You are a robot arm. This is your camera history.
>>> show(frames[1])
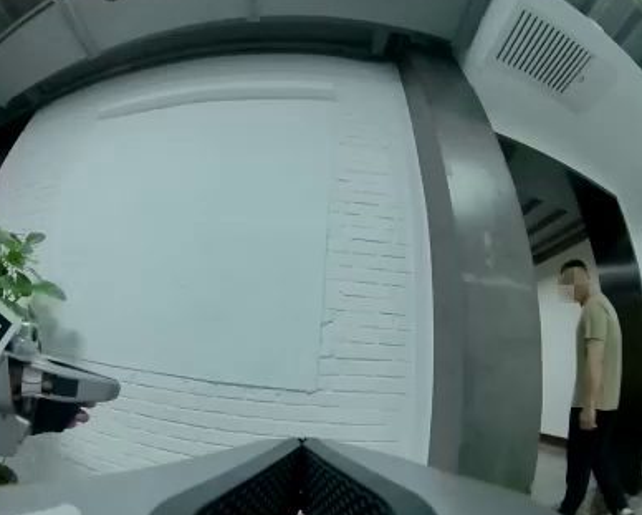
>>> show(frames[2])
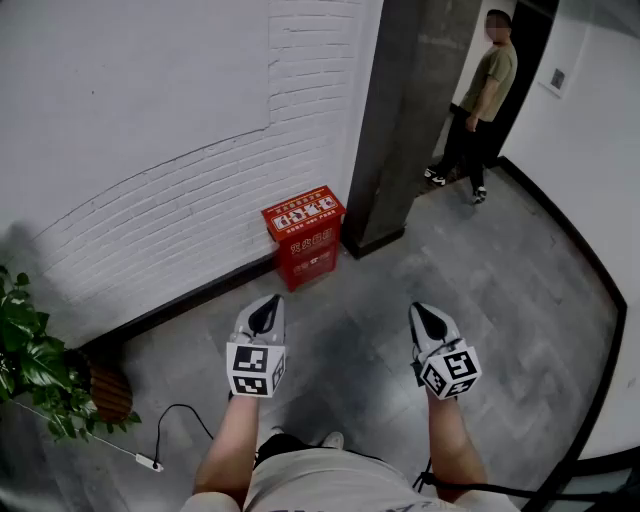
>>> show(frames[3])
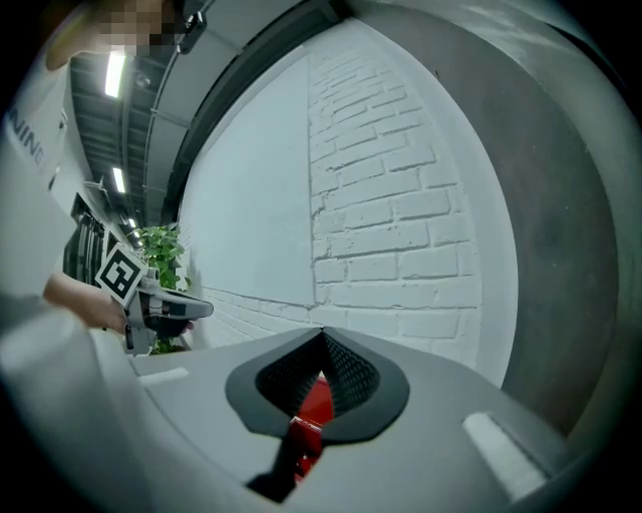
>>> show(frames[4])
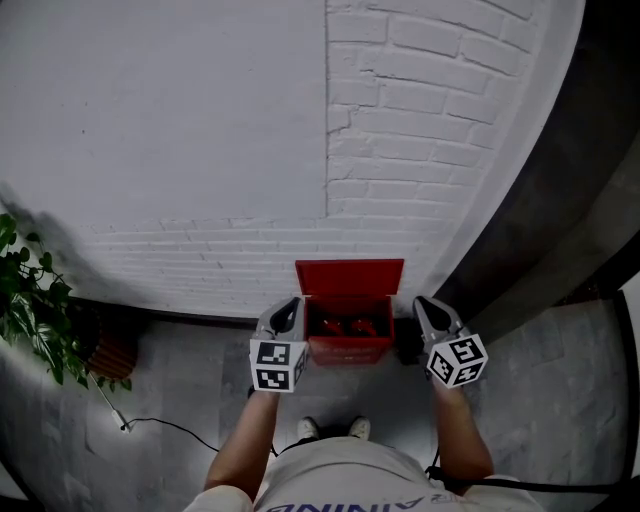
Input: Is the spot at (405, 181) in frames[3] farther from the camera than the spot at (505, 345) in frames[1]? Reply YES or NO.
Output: NO.
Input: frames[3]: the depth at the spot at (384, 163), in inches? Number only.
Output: 12.9
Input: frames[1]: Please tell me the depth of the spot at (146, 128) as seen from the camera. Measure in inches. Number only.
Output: 53.6
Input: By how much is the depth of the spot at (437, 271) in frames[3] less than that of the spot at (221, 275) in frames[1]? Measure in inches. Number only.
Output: 28.8
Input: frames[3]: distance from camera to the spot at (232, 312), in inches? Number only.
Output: 26.7
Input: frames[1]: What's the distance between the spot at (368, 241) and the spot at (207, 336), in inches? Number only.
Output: 30.7
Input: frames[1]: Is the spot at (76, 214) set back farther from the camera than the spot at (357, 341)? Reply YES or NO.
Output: YES.
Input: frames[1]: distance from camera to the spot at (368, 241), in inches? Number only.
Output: 43.5
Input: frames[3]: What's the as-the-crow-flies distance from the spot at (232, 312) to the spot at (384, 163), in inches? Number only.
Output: 34.6
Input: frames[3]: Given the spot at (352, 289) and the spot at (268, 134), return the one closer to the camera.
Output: spot at (352, 289)
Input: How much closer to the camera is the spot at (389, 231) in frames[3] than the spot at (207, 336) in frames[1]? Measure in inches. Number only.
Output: 22.2
